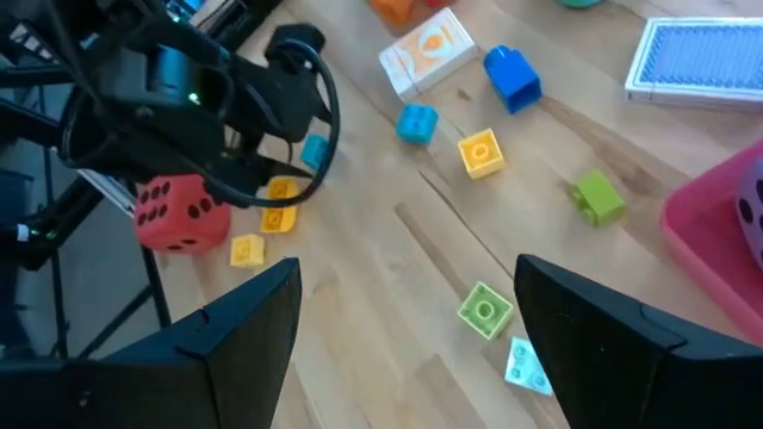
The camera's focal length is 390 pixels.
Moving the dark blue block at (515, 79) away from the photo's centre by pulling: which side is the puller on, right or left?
Right
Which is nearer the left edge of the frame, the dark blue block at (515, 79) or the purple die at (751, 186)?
The dark blue block
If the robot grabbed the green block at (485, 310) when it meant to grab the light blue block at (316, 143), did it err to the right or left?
Right
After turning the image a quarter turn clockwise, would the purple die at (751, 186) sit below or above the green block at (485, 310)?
Below
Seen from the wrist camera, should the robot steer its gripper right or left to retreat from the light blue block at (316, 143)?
Right
